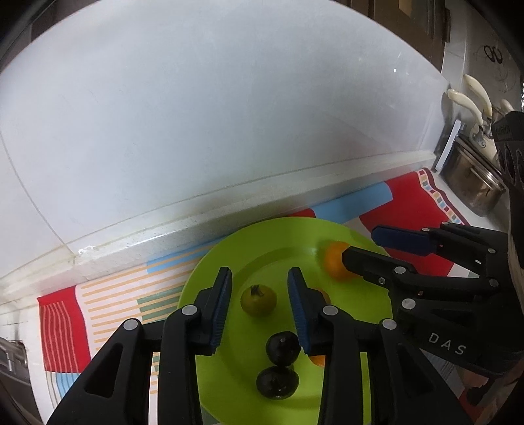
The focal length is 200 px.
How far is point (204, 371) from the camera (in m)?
0.11
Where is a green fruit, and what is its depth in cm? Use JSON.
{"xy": [259, 298], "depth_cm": 14.6}
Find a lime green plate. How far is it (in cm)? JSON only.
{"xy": [261, 253], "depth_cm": 18.8}
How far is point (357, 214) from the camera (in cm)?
24.1
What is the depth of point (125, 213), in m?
0.15
